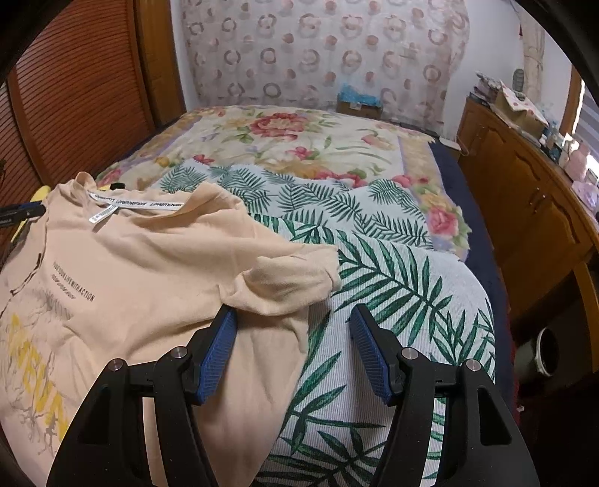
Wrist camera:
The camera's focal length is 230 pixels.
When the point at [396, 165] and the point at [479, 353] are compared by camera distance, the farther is the point at [396, 165].
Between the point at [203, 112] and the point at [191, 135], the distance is 29.1 centimetres.
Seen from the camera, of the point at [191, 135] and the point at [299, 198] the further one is the point at [191, 135].
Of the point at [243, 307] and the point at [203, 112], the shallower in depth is the point at [243, 307].
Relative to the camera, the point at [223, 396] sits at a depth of 9.1 centimetres.
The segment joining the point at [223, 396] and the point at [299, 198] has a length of 51.7 centimetres.
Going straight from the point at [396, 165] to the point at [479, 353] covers 77.4 centimetres.
